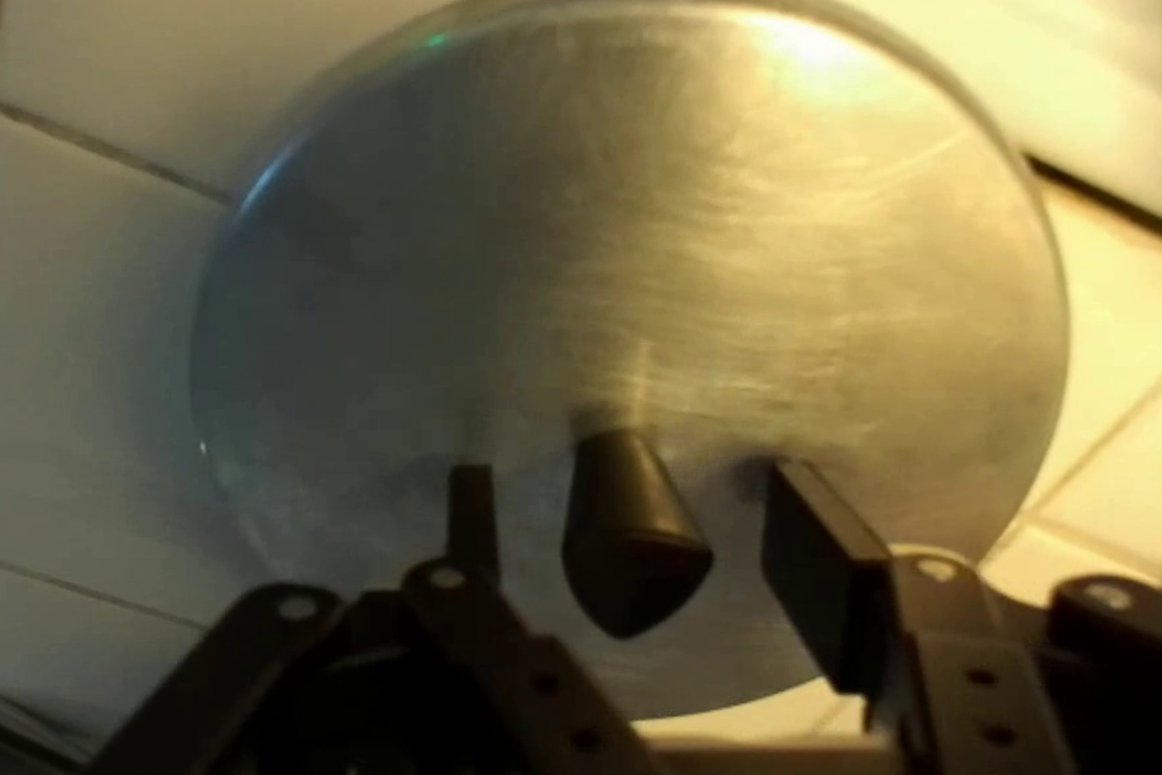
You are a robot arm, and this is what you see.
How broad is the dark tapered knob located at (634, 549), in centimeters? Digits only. 2.0
